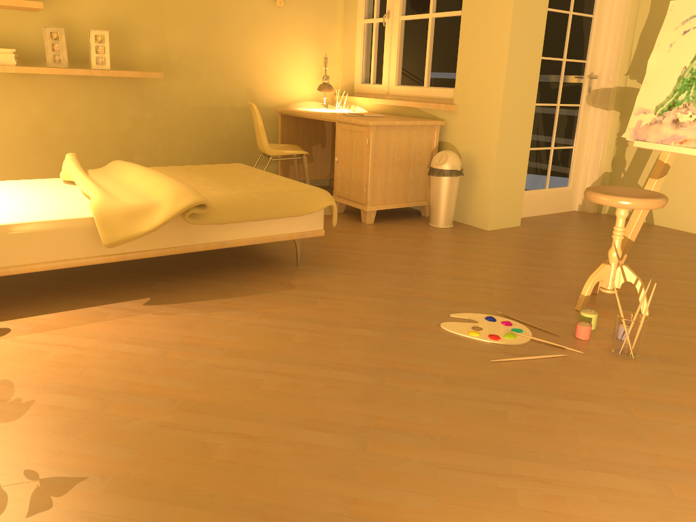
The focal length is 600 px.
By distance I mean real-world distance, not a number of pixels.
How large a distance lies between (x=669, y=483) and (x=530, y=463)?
0.36 meters

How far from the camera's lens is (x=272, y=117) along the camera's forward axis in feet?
17.3

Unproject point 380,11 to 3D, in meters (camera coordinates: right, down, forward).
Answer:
(0.28, -2.14, 5.16)

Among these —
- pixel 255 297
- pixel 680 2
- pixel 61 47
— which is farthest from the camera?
pixel 61 47

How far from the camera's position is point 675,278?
3356 millimetres

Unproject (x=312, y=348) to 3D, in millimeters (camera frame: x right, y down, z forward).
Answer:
(-136, 332, 2290)

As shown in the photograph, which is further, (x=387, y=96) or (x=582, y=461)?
(x=387, y=96)

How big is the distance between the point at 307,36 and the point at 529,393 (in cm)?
416

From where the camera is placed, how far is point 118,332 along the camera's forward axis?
2361mm

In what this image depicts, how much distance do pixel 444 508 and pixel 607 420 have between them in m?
0.72

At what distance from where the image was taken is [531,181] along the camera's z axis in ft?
15.5

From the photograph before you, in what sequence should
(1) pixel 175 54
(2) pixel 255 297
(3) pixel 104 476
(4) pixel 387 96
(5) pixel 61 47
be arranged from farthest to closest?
(4) pixel 387 96
(1) pixel 175 54
(5) pixel 61 47
(2) pixel 255 297
(3) pixel 104 476

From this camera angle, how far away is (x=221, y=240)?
115 inches

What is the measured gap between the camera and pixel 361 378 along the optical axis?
2073 millimetres

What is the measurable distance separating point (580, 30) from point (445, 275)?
2587 millimetres

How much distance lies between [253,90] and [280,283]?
2686 mm

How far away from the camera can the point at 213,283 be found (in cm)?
295

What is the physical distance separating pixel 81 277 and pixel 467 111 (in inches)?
109

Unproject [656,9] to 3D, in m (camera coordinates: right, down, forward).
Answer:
(2.29, -1.87, 4.48)

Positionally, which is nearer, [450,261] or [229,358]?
[229,358]

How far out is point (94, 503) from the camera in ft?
4.67

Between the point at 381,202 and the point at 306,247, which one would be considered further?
the point at 381,202

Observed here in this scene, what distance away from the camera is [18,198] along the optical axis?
9.25ft
